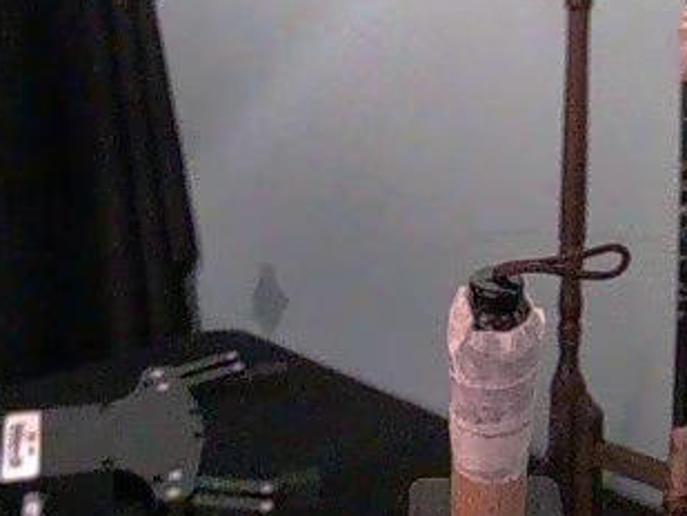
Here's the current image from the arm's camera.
- farther from camera: the spot at pixel (27, 163) or the spot at pixel (668, 477)?
- the spot at pixel (27, 163)
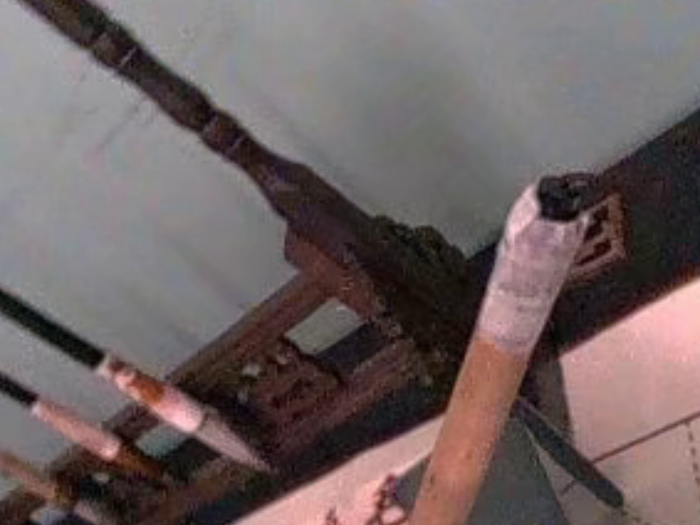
- farther from camera: the brush at (453, 459) or the spot at pixel (48, 365)?
- the spot at pixel (48, 365)
